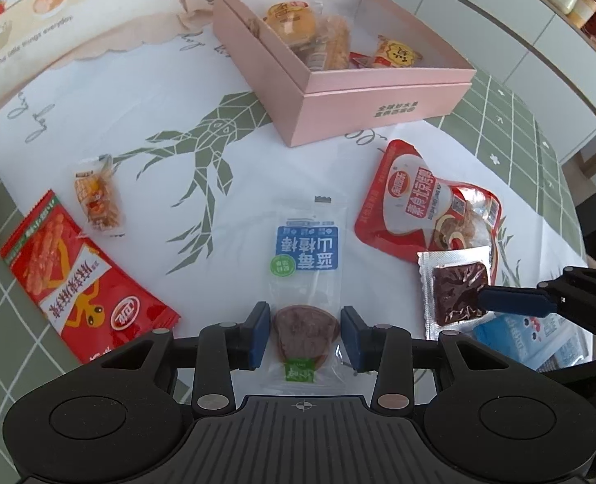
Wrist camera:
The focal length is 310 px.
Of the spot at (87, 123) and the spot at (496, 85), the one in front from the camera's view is the spot at (87, 123).
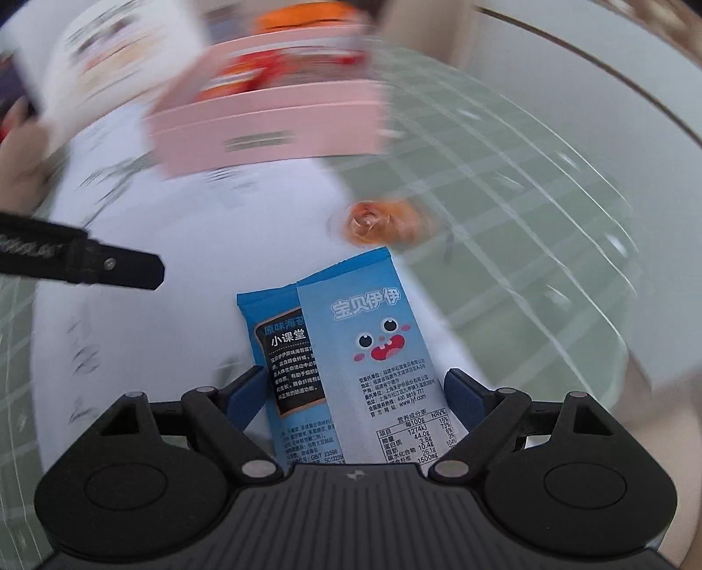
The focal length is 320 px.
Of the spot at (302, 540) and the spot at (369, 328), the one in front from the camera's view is the spot at (302, 540).
